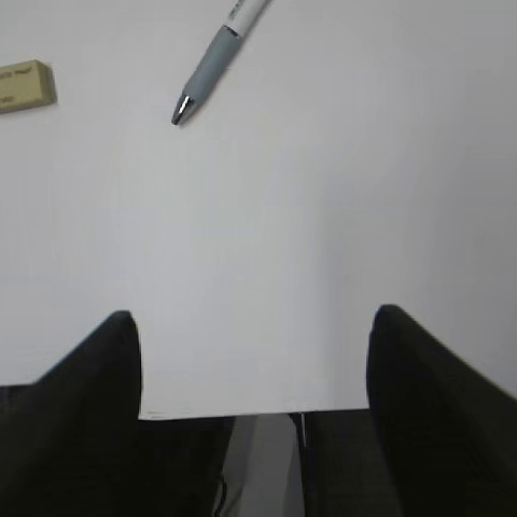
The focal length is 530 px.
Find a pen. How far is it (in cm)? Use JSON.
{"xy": [228, 40], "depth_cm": 25.9}
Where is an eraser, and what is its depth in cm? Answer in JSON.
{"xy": [17, 86], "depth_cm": 26.8}
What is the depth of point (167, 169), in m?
0.276
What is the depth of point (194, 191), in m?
0.276
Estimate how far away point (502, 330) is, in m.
0.268
